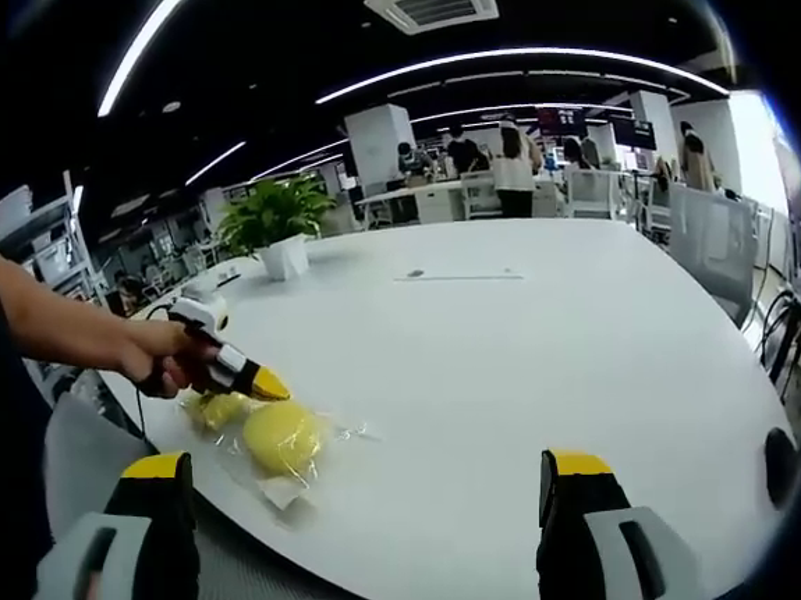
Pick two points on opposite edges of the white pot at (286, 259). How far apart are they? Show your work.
True size ~ 13.5 cm
Endpoints: (265, 266), (305, 253)
Size in pixels = sqrt((305 - 265)**2 + (266 - 253)**2) = 42 px
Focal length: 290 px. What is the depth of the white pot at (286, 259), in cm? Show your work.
Distance = focal length * true size / size in pixels = 290 * 13.5 / 42 = 93.2 cm
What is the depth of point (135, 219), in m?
4.38
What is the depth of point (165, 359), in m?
0.28
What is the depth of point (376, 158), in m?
5.02
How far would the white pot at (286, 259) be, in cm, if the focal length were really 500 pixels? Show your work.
Distance = focal length * true size / size in pixels = 500 * 13.5 / 42 = 160.7 cm
